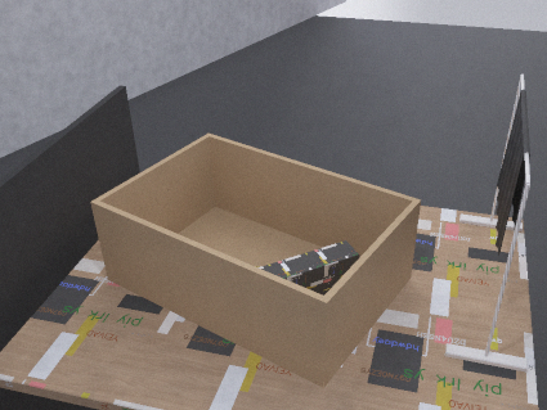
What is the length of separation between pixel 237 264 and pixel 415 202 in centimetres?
42.7

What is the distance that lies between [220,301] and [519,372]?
2.011ft

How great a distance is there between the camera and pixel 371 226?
144.8 cm

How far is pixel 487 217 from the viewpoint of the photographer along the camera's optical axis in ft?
5.421

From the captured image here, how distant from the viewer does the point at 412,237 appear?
54.26 inches

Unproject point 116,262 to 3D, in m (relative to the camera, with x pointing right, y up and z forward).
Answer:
(-0.358, -0.133, 1.429)

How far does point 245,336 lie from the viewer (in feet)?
4.156

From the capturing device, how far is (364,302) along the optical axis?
1243 mm

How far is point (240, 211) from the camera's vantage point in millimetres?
1693

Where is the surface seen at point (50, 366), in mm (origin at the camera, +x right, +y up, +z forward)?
(-449, -328, 1260)

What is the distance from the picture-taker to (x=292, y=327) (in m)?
1.162

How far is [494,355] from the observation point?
1238 millimetres

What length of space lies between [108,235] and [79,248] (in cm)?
32.6

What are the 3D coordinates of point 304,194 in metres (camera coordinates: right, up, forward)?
(0.076, 0.025, 1.525)

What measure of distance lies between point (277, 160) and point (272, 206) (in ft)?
0.469

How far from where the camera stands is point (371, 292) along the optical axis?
125.7 cm

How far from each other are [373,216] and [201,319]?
45.4 centimetres
